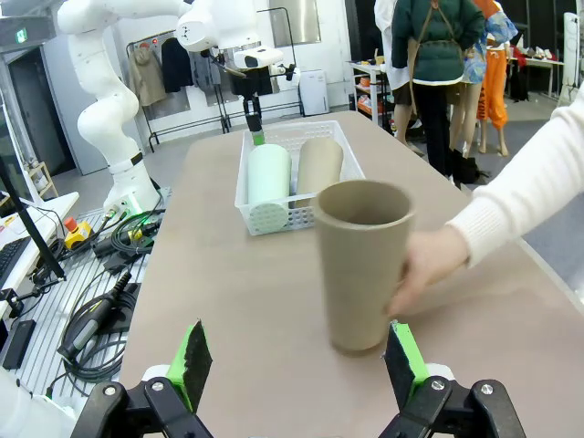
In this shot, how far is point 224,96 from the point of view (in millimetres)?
3877

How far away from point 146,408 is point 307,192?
0.459 meters

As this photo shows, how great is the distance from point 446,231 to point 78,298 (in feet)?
2.699

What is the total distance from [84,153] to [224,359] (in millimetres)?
4473

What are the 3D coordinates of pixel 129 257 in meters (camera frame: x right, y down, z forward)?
(-0.427, 0.068, 0.798)

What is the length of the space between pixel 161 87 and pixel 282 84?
5.004 ft

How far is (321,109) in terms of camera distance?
4.038m

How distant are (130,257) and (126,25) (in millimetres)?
3893

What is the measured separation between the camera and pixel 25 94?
3570 mm

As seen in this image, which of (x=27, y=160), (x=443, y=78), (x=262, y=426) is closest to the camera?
(x=262, y=426)

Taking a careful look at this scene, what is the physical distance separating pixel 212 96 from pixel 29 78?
316.1 cm

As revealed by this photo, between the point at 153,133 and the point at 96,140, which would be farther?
the point at 153,133

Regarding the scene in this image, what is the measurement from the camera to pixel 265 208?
0.512 meters

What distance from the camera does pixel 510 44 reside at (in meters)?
3.620

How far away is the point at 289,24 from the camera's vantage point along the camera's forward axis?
355.6 cm

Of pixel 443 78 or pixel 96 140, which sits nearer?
pixel 96 140

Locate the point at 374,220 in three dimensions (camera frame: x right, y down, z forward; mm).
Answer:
(77, -11, 305)

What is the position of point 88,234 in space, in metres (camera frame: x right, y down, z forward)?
(-0.625, 0.007, 0.884)

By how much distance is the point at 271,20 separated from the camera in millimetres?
3489

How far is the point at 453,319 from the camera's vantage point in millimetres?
358

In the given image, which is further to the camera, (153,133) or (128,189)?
(153,133)

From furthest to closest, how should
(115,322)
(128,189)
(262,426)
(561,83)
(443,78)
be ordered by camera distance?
1. (561,83)
2. (443,78)
3. (128,189)
4. (115,322)
5. (262,426)

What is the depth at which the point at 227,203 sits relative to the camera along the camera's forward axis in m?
0.672
